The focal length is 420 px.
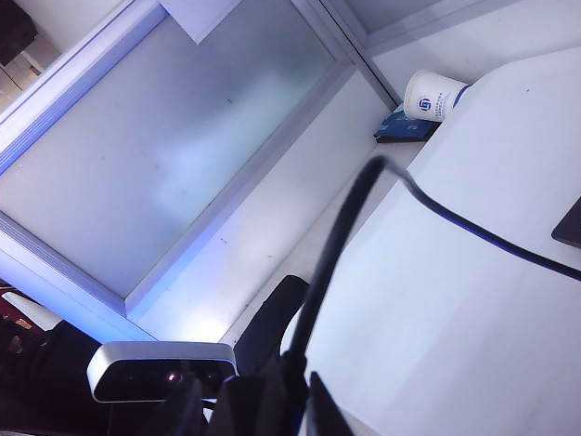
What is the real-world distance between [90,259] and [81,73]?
25.9 cm

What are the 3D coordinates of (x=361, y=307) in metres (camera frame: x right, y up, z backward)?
(0.072, -0.090, -0.425)

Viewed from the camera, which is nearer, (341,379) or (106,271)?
(341,379)

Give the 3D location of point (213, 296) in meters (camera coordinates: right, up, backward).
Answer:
(-0.124, -0.126, -0.686)

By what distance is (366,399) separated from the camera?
34.7cm

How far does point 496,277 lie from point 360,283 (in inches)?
5.77

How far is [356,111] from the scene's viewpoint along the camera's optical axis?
2.458 ft

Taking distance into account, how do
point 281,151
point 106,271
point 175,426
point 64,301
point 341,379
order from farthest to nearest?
1. point 281,151
2. point 106,271
3. point 64,301
4. point 341,379
5. point 175,426

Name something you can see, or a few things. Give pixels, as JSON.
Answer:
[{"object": "cable", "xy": [344, 218]}]

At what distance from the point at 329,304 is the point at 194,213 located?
0.31 meters

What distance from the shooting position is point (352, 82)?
737mm

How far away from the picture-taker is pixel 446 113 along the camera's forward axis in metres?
0.60

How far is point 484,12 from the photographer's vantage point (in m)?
0.53

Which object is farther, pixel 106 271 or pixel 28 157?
pixel 106 271

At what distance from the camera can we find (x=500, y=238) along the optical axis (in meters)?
0.36

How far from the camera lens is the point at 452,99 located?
1.930 feet

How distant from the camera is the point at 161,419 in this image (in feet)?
0.26

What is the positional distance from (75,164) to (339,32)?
467 mm
